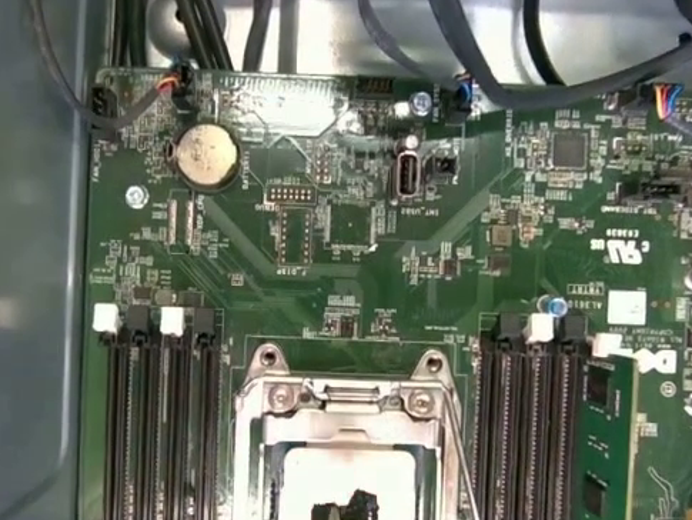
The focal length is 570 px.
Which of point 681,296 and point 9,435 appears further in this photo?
point 681,296

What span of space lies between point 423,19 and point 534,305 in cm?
11.1

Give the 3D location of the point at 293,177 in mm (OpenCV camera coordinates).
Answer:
(-18, -28, 193)

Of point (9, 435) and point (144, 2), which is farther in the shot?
point (144, 2)

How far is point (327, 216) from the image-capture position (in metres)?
0.194

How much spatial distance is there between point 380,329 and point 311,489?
5.7 centimetres

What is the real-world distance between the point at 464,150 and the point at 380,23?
0.191 feet

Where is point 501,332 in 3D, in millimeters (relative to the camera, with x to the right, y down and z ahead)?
(48, 23, 180)

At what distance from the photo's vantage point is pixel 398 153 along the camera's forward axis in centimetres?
18.8

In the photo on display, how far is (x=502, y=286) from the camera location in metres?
0.198

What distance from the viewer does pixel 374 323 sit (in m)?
0.193

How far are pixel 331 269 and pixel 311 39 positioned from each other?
86 millimetres

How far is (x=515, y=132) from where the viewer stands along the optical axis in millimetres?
201

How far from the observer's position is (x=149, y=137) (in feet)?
0.623

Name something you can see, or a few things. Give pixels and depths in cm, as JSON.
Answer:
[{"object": "green memory stick", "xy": [607, 473], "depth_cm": 17.4}, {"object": "cpu", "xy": [314, 475], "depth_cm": 18.1}]

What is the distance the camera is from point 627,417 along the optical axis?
0.167m

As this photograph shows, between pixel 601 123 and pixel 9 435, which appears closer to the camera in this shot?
pixel 9 435

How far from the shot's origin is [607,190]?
203 millimetres
